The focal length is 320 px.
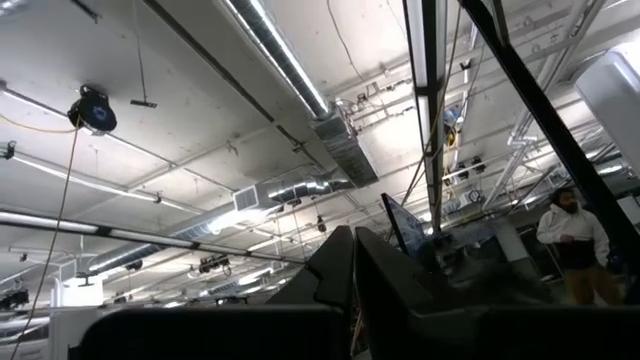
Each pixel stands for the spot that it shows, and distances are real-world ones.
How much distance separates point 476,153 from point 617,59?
1.79 meters

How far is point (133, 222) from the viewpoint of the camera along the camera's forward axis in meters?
3.69

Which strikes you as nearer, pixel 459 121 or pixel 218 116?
pixel 218 116

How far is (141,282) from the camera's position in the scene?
5.04 meters

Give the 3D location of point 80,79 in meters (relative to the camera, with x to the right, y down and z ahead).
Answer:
(-1.530, -0.654, 2.021)

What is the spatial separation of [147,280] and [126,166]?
2.94 metres

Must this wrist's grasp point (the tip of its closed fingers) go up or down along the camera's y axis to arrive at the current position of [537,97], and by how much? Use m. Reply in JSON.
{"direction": "up", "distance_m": 0.213}

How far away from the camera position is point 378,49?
8.080ft

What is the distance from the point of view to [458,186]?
16.258ft

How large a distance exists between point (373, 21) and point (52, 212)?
3.38m

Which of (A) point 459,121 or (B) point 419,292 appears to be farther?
(A) point 459,121

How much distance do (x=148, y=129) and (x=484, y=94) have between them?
3242 mm

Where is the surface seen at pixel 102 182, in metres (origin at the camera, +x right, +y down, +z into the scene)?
(-2.017, -0.006, 2.937)

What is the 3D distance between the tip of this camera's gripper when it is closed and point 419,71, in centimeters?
200.9

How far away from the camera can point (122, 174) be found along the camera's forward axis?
2.93 m

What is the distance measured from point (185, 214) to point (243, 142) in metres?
1.44

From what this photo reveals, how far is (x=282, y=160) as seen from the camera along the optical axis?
3.47 metres

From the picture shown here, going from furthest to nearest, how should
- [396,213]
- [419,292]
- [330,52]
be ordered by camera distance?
[330,52], [396,213], [419,292]

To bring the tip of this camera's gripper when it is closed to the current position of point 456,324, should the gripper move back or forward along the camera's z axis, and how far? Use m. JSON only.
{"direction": "back", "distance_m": 0.071}

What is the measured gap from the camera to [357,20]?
2196 millimetres

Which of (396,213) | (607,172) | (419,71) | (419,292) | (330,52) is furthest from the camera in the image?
(607,172)

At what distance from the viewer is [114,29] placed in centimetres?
182.1

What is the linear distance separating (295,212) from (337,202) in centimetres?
62.3

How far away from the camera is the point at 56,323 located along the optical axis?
3987 mm

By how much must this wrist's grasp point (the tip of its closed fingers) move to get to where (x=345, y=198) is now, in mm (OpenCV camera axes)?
(314, 202, 4561)

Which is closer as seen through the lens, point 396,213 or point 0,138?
point 396,213

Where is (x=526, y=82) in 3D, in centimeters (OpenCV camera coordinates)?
(47.0, -23.2, 74.0)
